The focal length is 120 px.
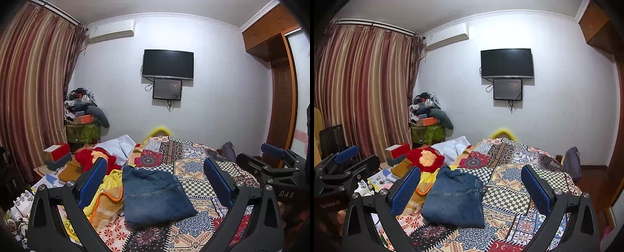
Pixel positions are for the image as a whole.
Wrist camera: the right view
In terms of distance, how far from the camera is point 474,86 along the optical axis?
175.2cm

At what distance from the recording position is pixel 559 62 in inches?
43.73

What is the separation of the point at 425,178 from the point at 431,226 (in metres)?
0.26

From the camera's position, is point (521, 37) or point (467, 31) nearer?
point (521, 37)

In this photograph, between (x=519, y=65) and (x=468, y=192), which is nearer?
(x=468, y=192)

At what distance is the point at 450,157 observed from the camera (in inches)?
39.50

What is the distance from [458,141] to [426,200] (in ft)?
2.96

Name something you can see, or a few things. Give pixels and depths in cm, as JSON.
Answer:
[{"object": "patchwork quilt", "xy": [510, 186], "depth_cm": 48.9}]

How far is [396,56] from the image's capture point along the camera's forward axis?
58.60 inches

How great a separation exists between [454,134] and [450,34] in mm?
1803

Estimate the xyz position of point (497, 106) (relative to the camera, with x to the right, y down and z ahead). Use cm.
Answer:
(39.0, -35.6, 168.3)

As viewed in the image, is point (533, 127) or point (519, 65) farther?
point (533, 127)

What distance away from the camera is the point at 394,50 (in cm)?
142.5

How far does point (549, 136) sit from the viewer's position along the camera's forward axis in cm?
144.2

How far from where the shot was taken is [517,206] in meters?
0.38

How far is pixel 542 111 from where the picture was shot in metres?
1.41

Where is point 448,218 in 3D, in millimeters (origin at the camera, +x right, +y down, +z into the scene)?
(-74, 293, 318)

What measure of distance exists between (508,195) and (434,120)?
161.0 centimetres
